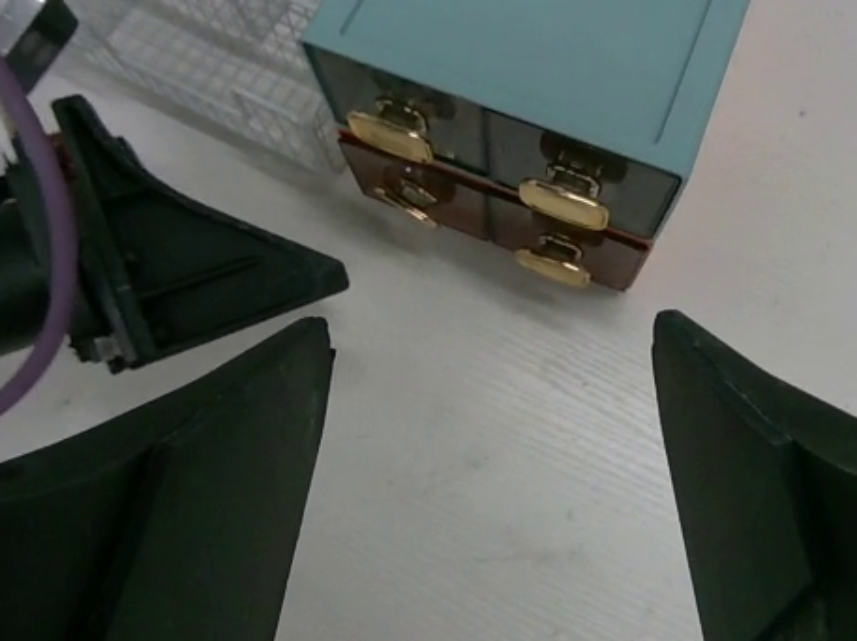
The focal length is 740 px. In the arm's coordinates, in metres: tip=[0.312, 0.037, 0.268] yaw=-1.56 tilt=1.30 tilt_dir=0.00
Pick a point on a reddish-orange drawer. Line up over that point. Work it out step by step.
Reddish-orange drawer: at (432, 195)
Going straight down, the gripper lands at: (498, 476)
Offset right in the picture ≈ -0.035 m
Offset up in the picture ≈ 0.132 m
Picture right, in the arm's axes = (cos(yaw), sin(yaw)) = (cos(-1.56), sin(-1.56)) = (0.011, -1.000)
Picture up, in the arm's axes = (-sin(yaw), cos(yaw)) = (1.000, 0.011)
Move = offset right · picture right + offset up · picture up = -0.035 · (0.011, -1.000) + 0.132 · (1.000, 0.011) = (0.132, 0.036) m
Target = tip + move = (0.312, 0.037) + (0.132, 0.036) = (0.444, 0.073) m
Distance to move = √(0.132² + 0.036²) = 0.137 m
Lined up before the move (within 0.02 m)? 0.137 ≥ 0.02, so no
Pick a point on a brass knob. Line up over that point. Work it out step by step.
Brass knob: at (554, 257)
Going straight down, the gripper lands at: (498, 476)
Offset right in the picture ≈ 0.027 m
Offset up in the picture ≈ 0.098 m
Picture right, in the arm's axes = (cos(yaw), sin(yaw)) = (cos(-1.56), sin(-1.56)) = (0.011, -1.000)
Picture up, in the arm's axes = (-sin(yaw), cos(yaw)) = (1.000, 0.011)
Move = offset right · picture right + offset up · picture up = 0.027 · (0.011, -1.000) + 0.098 · (1.000, 0.011) = (0.098, -0.026) m
Target = tip + move = (0.312, 0.037) + (0.098, -0.026) = (0.410, 0.011) m
Distance to move = √(0.098² + (-0.026)²) = 0.101 m
Lined up before the move (within 0.02 m)? 0.101 ≥ 0.02, so no
